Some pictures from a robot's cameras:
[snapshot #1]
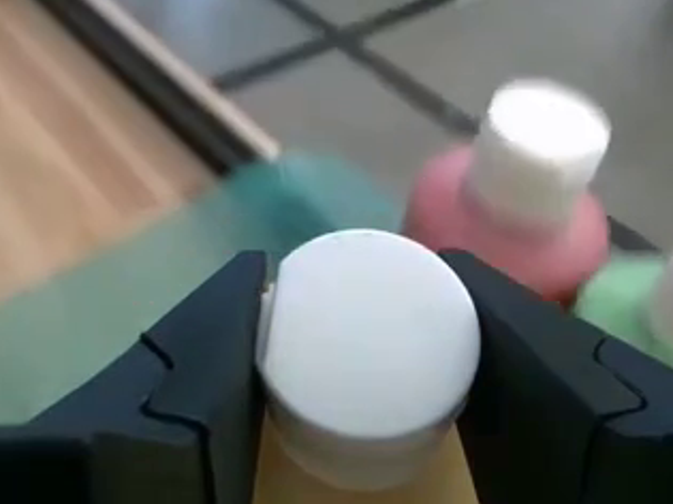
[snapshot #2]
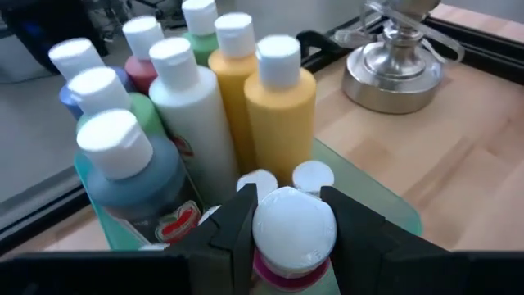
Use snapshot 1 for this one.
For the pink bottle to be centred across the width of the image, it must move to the left.
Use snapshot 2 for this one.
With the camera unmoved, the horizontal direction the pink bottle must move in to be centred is right.
